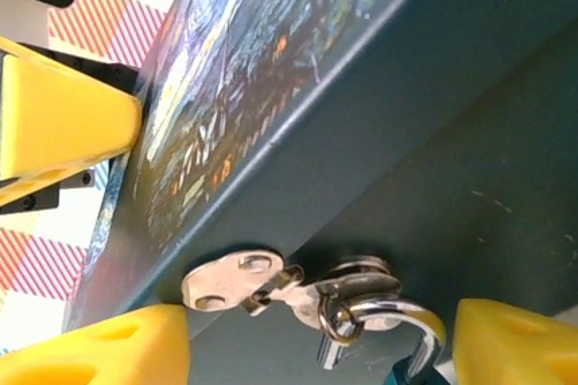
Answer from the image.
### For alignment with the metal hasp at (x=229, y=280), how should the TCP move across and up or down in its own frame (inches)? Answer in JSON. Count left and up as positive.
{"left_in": 0.6, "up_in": 0.5}

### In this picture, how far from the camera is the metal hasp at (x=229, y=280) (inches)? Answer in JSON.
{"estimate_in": 3.3}

